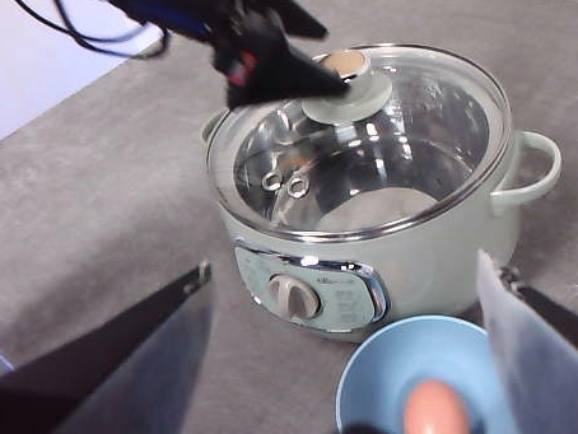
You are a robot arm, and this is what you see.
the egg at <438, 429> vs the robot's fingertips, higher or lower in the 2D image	lower
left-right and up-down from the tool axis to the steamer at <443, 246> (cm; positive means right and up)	+6.2, -11.6
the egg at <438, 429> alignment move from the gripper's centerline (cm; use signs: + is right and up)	+5.5, -21.0
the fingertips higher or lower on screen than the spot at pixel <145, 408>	higher
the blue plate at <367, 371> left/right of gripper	right
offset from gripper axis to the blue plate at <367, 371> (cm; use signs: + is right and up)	+1.1, -20.0
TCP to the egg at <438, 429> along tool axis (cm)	16.1
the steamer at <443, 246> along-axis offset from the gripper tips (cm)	22.3
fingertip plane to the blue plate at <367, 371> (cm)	20.1
